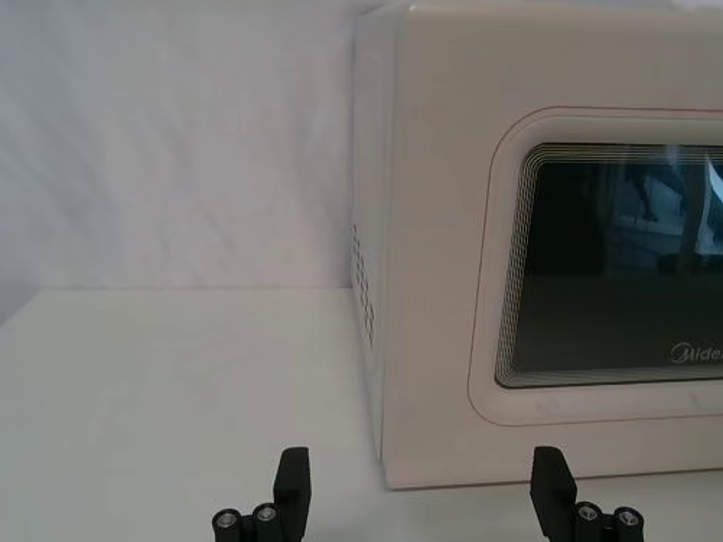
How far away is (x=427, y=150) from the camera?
9.07 inches

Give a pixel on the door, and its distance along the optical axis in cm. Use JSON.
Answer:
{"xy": [673, 69], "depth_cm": 22.4}

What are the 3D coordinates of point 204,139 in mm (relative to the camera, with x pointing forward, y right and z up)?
(518, -140, 118)

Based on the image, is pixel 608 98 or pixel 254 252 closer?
pixel 608 98

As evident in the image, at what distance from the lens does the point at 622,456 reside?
0.307 metres

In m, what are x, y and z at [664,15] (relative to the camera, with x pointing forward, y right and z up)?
(0.218, 0.119, 0.101)

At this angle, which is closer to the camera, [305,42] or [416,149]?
[416,149]

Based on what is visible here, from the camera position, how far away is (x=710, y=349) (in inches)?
11.45

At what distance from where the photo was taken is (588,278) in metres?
0.269

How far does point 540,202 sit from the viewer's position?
0.249 meters

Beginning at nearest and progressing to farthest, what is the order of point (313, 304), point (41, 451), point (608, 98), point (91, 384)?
point (608, 98), point (41, 451), point (91, 384), point (313, 304)

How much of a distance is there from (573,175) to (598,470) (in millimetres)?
170

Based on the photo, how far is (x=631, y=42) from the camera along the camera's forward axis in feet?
0.717

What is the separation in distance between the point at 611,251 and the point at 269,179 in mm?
348

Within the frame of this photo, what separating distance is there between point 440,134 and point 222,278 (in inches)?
15.33

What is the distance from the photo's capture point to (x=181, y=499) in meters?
0.318

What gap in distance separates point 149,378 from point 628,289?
332 millimetres

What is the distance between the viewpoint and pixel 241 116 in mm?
511
